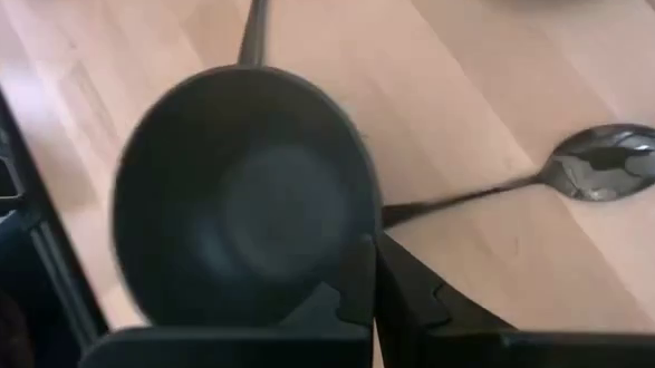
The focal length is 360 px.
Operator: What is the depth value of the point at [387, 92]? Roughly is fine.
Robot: Approx. 22 centimetres
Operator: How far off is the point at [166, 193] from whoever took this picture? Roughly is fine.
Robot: Approx. 21 centimetres
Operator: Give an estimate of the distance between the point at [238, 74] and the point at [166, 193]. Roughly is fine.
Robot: Approx. 8 centimetres
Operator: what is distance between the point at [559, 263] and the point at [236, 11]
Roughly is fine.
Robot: Approx. 26 centimetres
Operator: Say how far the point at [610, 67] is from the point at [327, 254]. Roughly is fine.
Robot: Approx. 18 centimetres
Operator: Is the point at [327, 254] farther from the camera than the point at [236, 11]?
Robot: No
